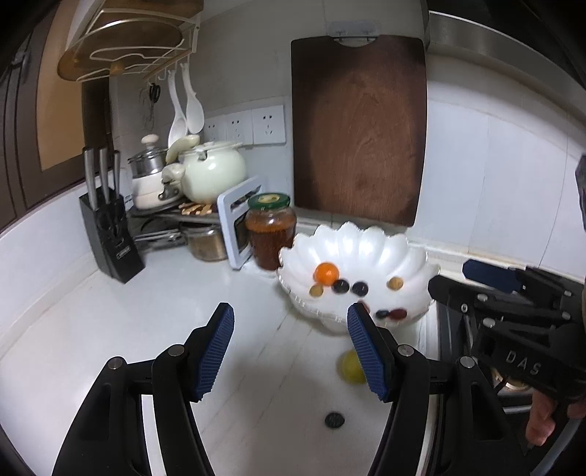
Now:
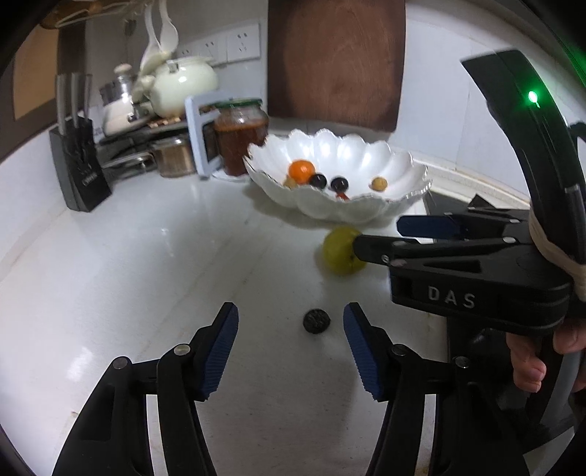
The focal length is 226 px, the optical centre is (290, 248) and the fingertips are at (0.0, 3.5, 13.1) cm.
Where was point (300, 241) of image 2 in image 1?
[325, 348]
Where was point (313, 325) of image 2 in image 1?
[332, 424]
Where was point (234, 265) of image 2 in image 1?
[271, 370]
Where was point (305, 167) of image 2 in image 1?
[330, 271]
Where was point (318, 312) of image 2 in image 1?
[336, 415]
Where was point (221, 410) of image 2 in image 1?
out of view
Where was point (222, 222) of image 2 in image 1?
[258, 325]
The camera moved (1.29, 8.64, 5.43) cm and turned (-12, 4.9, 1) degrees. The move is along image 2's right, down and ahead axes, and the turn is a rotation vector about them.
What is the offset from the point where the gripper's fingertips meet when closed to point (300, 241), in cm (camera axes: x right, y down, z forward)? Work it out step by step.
Match in image 1: (325, 348)
Lens distortion: too large to triangulate
Estimated depth ~ 27.0 cm
Right of the camera = (x - centre x) * depth / focal length = (300 - 290) * 27.0 / 226 = 1.2 cm
Down from the camera = (y - centre y) * depth / focal length = (241 - 248) * 27.0 / 226 = -0.8 cm
Offset = (right, down, depth) - fingertips = (1.2, -0.8, 27.0) - (0.0, 3.5, 13.1) = (1.2, -4.3, 13.9) cm
Between the fingers? no
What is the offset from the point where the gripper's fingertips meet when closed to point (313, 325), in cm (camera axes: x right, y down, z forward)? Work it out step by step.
Match in image 1: (332, 424)
Lens distortion: too large to triangulate
Estimated depth ~ 17.5 cm
Right of the camera ~ 1.9 cm
Down from the camera ~ 6.2 cm
Offset = (right, down, depth) - fingertips = (1.9, 6.2, 17.5) - (0.0, 3.5, 13.1) = (1.9, 2.7, 4.4) cm
Between the fingers? no
